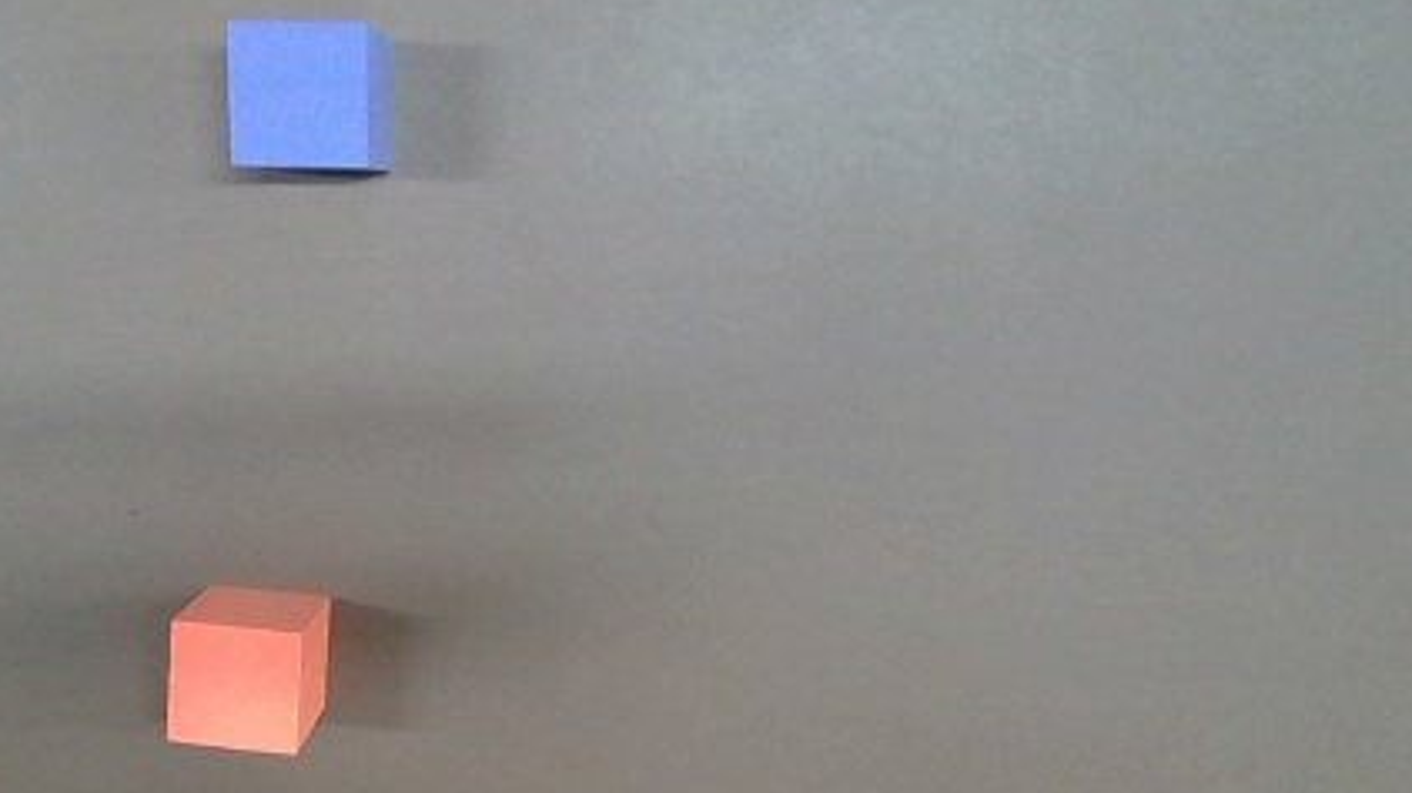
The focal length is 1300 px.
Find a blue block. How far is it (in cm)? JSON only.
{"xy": [306, 78], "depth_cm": 54.6}
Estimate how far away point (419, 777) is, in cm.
66.8
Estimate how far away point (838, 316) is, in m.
0.613
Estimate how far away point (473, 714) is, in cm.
66.0
